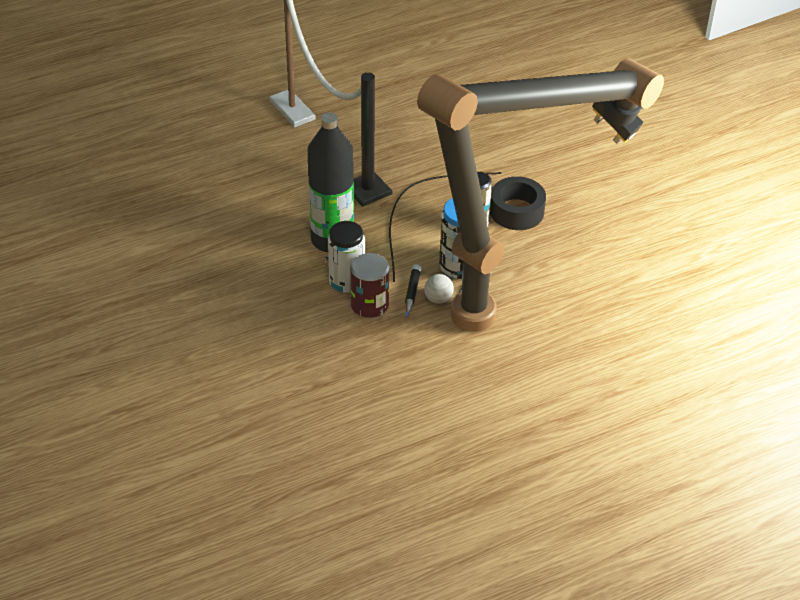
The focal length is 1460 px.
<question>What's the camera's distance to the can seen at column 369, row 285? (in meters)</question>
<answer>2.74 meters</answer>
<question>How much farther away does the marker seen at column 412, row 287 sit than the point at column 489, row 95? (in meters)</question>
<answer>0.48 meters</answer>
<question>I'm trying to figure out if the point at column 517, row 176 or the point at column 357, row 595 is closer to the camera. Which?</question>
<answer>the point at column 357, row 595</answer>
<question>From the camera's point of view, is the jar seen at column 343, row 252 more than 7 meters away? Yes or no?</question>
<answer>no</answer>
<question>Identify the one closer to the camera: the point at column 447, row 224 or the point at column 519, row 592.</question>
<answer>the point at column 519, row 592</answer>
